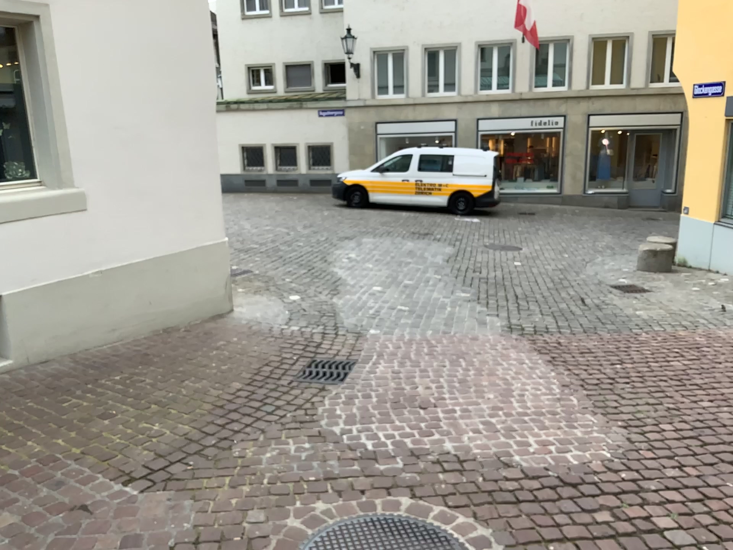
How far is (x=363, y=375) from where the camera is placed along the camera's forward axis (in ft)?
15.2

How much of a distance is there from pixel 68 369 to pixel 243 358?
1300 millimetres

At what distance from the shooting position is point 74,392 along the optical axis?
415 cm

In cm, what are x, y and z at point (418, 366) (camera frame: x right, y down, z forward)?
(46, 72, 487)

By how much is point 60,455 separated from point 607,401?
3409 millimetres

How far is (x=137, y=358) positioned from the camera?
16.1ft

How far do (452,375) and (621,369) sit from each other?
1.39 meters

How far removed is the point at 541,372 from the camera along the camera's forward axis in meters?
4.78

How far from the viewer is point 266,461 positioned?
3260 millimetres

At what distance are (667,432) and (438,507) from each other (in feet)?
5.59

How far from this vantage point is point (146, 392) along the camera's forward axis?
419 cm

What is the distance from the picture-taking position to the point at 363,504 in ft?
9.33

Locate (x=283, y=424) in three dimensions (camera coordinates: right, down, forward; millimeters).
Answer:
(-468, 906, 3744)

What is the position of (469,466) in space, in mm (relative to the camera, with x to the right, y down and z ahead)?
(573, 1004, 3219)

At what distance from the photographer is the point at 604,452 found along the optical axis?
3389 mm

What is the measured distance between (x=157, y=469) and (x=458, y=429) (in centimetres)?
172

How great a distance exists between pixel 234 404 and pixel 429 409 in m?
1.28

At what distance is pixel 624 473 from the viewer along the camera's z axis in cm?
316
